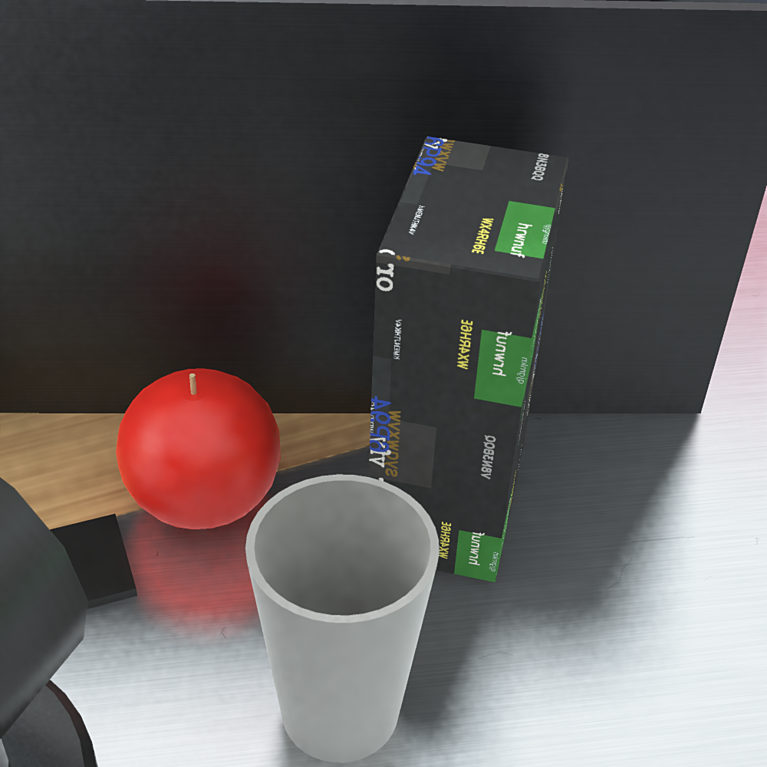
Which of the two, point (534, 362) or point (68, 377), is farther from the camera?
point (68, 377)

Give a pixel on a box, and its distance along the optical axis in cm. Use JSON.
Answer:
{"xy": [462, 337], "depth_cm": 44.1}

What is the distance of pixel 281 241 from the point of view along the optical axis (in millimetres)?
536

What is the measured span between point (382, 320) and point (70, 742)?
19.1 centimetres

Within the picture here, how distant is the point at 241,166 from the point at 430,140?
0.08 m

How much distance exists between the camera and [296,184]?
516mm

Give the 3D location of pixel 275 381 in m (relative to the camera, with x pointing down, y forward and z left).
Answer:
(-0.001, 0.592, 0.054)

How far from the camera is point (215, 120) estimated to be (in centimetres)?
49.4

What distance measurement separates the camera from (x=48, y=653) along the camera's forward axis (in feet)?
1.19

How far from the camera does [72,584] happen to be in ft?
1.20

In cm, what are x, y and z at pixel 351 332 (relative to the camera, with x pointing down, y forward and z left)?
(-2.5, 57.3, 1.5)

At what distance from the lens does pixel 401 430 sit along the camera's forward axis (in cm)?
48.0

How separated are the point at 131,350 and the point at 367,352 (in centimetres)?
11.5

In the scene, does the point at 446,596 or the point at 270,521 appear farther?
the point at 446,596

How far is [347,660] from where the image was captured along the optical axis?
402 millimetres

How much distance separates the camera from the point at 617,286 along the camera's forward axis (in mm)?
560

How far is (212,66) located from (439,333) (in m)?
0.15
